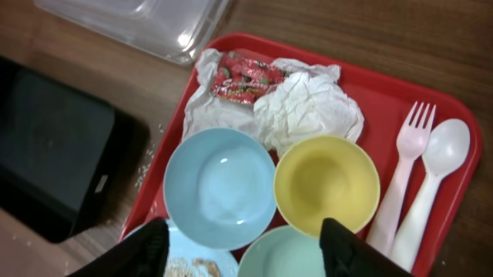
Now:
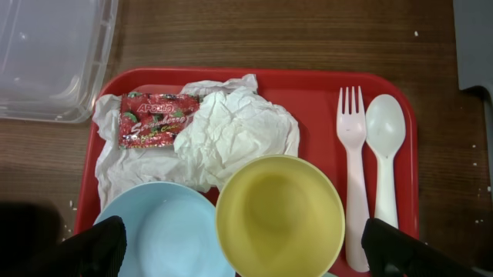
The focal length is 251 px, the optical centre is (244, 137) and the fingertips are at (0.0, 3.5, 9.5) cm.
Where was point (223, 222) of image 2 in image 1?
[277, 178]
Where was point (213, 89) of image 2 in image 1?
[299, 69]
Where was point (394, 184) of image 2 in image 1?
[434, 201]
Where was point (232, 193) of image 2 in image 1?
[290, 158]
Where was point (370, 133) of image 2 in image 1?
[429, 150]
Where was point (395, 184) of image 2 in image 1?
[434, 201]
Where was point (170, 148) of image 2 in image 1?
[248, 107]
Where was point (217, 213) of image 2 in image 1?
[277, 170]
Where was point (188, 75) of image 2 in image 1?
[281, 51]
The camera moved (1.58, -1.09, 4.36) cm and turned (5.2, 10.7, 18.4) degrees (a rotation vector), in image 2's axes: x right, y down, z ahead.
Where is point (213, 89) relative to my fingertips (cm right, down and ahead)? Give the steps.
In image 1: (299, 69)
Lens distortion: small
With the camera's turn undone = (299, 69) rotated by (-5.2, -10.7, -18.4) degrees = (232, 87)
Disparity in x = 232 - 213 = 19 px
Pixels from centre = 232 - 244 = -12 px
Depth = (focal length * move right - pixels from centre * move ahead) / disparity = (251 * 1.58 - (-12) * 4.36) / 19 = (396.58 - (-52.32)) / 19 = 448.9 / 19 = 23.6 cm
Right of the camera = (x - centre x) * depth / focal length = (213 - 244) * 23.6 / 251 = -2.9 cm
Down from the camera = (y - centre y) * depth / focal length = (89 - 137) * 23.6 / 251 = -4.5 cm
From the fingertips = (right, down, depth) - fingertips = (-2.9, -4.5, 23.6) - (0.0, 3.5, 9.5) = (-2.9, -8.0, 14.1) cm
Between the fingers? no
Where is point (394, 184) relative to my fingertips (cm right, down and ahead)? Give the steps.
In image 1: (434, 201)
Lens distortion: small
With the camera's turn undone = (434, 201) rotated by (-5.2, -10.7, -18.4) degrees = (384, 166)
Disparity in y = 166 - 184 = -18 px
Pixels from centre = 166 - 137 = 29 px
Depth = (focal length * move down - pixels from centre * move ahead) / disparity = (251 * (-1.09) - 29 * 4.36) / (-18) = (-273.59 - 126.44) / (-18) = -400.03 / (-18) = 22.2 cm
Right of the camera: about 13.5 cm
Down from the camera: about 4.2 cm
From the fingertips = (right, down, depth) - fingertips = (13.5, 4.2, 22.2) - (0.0, 3.5, 9.5) = (13.5, 0.7, 12.7) cm
Between the fingers? no
